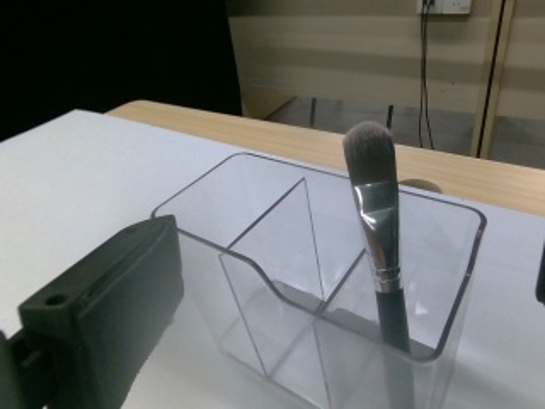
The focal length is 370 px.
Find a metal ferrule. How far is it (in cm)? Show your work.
Position in the image: (377, 195)
Edges: (374, 183), (390, 291)
Apparent span = sqrt((390 - 374)^2 + (291 - 183)^2) = 109 px
Real span ≈ 4.5 cm
Depth = focal length * real span / apparent span = 370 * 4.5 / 109 = 15.3 cm
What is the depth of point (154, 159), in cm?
41.6
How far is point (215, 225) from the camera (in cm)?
18.6
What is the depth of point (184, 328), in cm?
23.3
